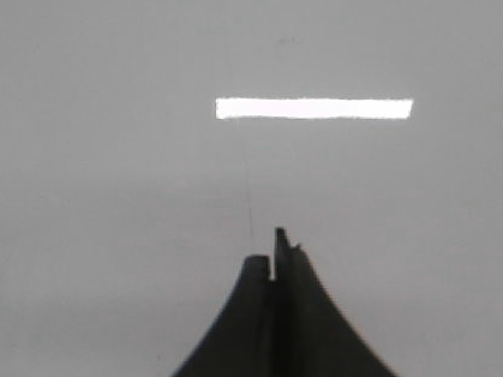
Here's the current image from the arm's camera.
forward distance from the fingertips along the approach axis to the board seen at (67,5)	22.8 cm
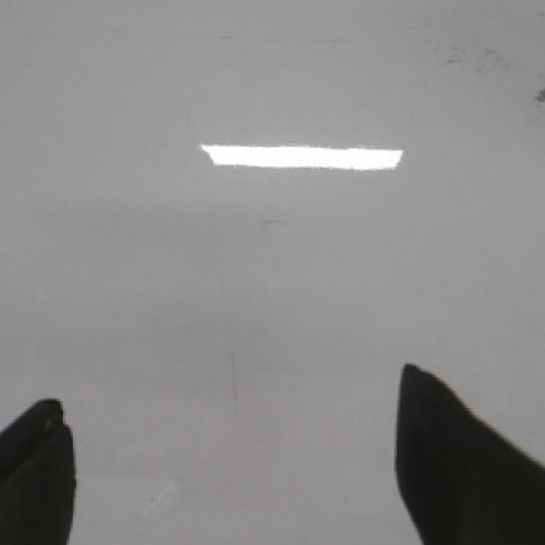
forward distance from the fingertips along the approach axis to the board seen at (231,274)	22.4 cm
